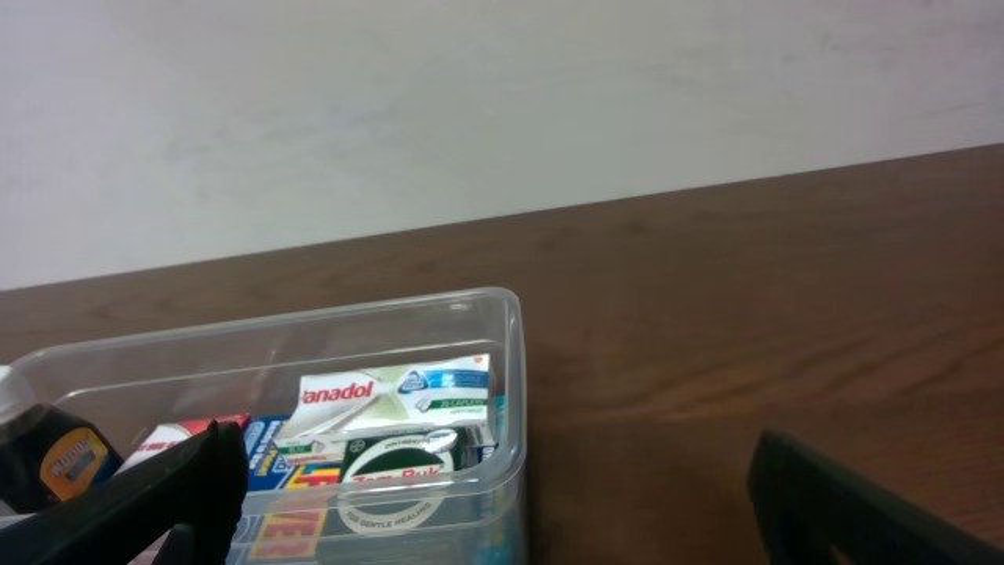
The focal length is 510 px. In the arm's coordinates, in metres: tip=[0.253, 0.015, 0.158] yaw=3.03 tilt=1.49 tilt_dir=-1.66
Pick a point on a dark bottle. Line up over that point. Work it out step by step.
Dark bottle: at (60, 457)
Where the gripper would land: below the image
Error right in the image ≈ -0.302 m
Error up in the image ≈ 0.151 m
Image right, in the arm's axes = (cos(yaw), sin(yaw)) = (cos(3.03), sin(3.03)) = (-0.994, 0.111)
Image up, in the arm's axes = (-sin(yaw), cos(yaw)) = (-0.111, -0.994)
Move = error right * image right + error up * image up = -0.302 * (-0.994, 0.111) + 0.151 * (-0.111, -0.994) = (0.283, -0.184) m
Target = tip + move = (0.253, 0.015) + (0.283, -0.184) = (0.536, -0.169) m
Length of the move = sqrt(0.283^2 + (-0.184)^2) = 0.338 m
Lined up to begin with (within 0.02 m)? 0.338 >= 0.02, so no
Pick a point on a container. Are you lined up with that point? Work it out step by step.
Container: at (137, 382)
Where the gripper would land: below the image
Error right in the image ≈ -0.270 m
Error up in the image ≈ 0.196 m
Image right, in the arm's axes = (cos(yaw), sin(yaw)) = (cos(3.03), sin(3.03)) = (-0.994, 0.111)
Image up, in the arm's axes = (-sin(yaw), cos(yaw)) = (-0.111, -0.994)
Move = error right * image right + error up * image up = -0.270 * (-0.994, 0.111) + 0.196 * (-0.111, -0.994) = (0.247, -0.225) m
Target = tip + move = (0.253, 0.015) + (0.247, -0.225) = (0.500, -0.210) m
Length of the move = sqrt(0.247^2 + (-0.225)^2) = 0.334 m
Lined up (within 0.02 m)? 0.334 >= 0.02, so no
